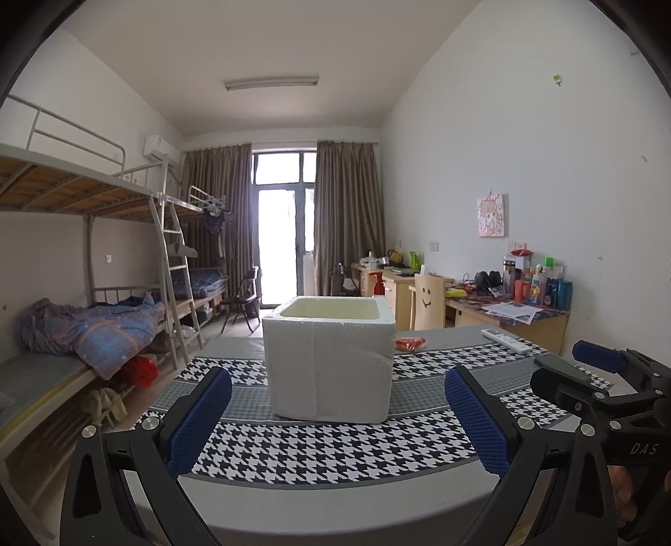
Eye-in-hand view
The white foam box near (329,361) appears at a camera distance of 33.6 centimeters.
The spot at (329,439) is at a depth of 31.9 centimeters.
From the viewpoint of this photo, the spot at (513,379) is 43.3 centimeters away.
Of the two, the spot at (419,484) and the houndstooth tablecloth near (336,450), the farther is the houndstooth tablecloth near (336,450).
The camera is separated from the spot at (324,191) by 389.4 centimeters.
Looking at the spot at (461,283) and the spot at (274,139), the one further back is the spot at (274,139).
